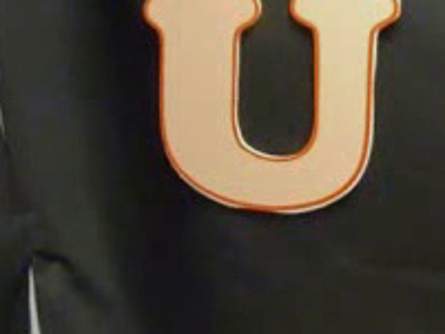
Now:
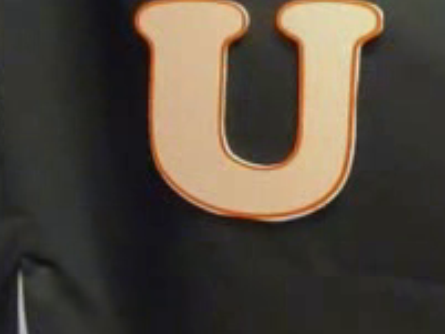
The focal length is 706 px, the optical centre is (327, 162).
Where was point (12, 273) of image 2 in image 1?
[23, 270]
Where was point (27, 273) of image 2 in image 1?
[38, 270]
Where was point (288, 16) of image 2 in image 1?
[303, 3]
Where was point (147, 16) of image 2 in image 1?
[156, 5]
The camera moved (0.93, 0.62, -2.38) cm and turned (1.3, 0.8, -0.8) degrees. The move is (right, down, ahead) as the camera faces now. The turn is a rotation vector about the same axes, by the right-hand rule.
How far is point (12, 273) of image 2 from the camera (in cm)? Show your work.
Match in image 1: (23, 270)
Lens distortion: too large to triangulate
Estimated depth ~ 95.1 cm
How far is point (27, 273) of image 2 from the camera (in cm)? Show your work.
Match in image 1: (38, 270)
Lens distortion: too large to triangulate
Estimated depth ~ 96.8 cm
